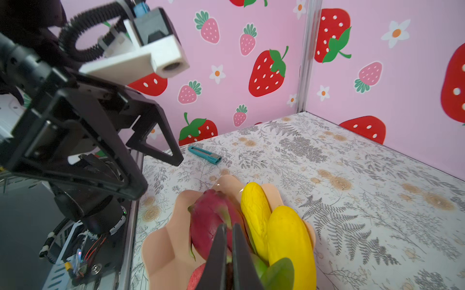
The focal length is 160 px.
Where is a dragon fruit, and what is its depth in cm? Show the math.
Position in the image: (213, 210)
Edges: (189, 227), (243, 220)
Size in pixels = √((243 − 189)² + (227 − 220)²) = 54 px
True size ≈ 8.5 cm
Distance from the camera = focal length × true size ÷ size in pixels = 160 × 8.5 ÷ 54 = 25.2 cm
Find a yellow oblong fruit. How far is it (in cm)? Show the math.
Position in the image: (289, 243)
Edges: (268, 253), (311, 245)
Size in pixels = √((311 − 268)² + (253 − 245)²) = 44 px
True size ≈ 5.5 cm
Distance from the camera = focal length × true size ÷ size in pixels = 160 × 5.5 ÷ 44 = 20.0 cm
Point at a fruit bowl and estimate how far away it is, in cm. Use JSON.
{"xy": [170, 264], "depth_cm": 25.4}
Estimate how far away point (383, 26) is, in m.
0.467
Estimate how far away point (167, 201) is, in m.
0.399
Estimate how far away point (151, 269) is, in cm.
23.0
